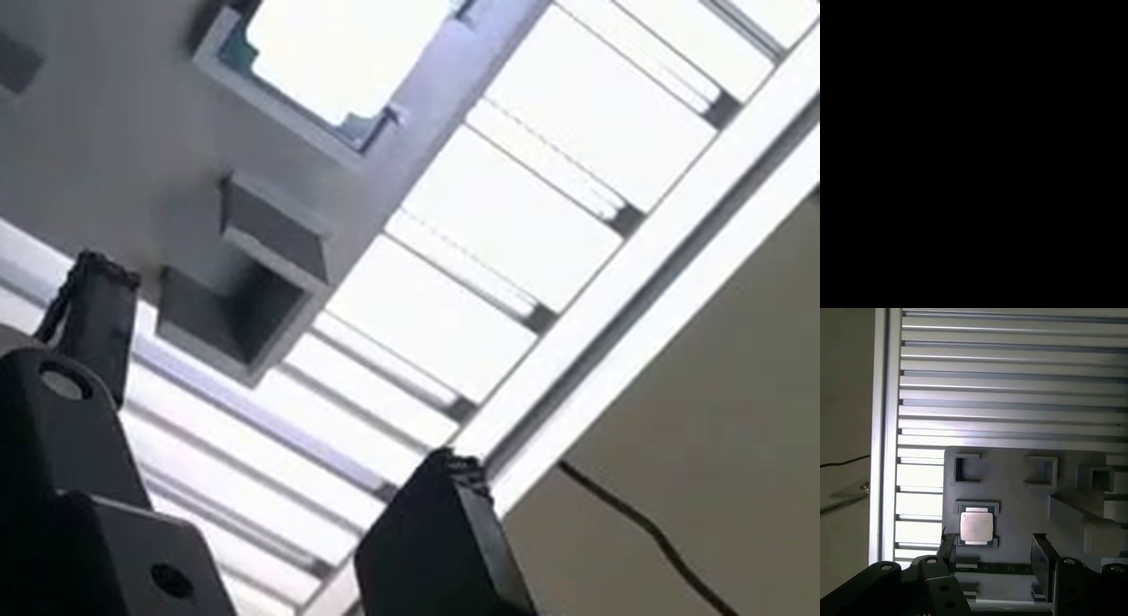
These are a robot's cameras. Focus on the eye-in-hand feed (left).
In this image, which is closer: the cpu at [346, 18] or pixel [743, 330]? The cpu at [346, 18] is nearer.
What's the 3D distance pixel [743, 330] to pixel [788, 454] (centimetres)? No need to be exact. Looks like 19 cm.
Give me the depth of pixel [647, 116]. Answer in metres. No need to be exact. Depth: 0.34 m.
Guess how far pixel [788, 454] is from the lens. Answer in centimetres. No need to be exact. Roughly 144 cm from the viewpoint.
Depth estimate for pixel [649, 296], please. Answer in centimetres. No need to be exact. Approximately 37 cm.
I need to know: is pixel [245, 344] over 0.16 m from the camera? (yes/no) yes
